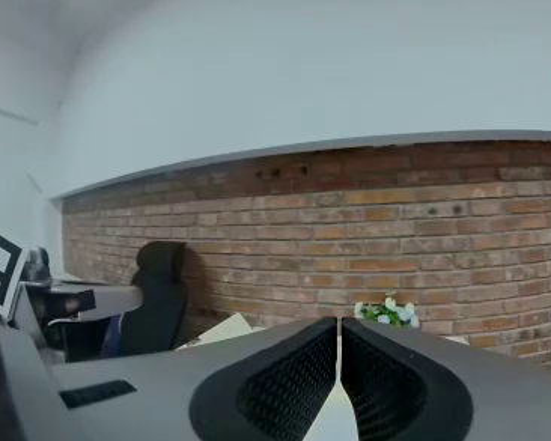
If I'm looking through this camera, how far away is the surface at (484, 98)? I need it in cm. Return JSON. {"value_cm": 42}
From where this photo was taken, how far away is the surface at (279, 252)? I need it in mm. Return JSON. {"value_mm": 875}
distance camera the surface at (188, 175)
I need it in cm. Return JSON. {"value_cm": 110}
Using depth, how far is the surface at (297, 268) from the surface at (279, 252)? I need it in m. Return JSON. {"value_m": 0.09}
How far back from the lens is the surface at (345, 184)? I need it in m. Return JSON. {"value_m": 0.76}
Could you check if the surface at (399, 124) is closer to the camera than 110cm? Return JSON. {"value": true}
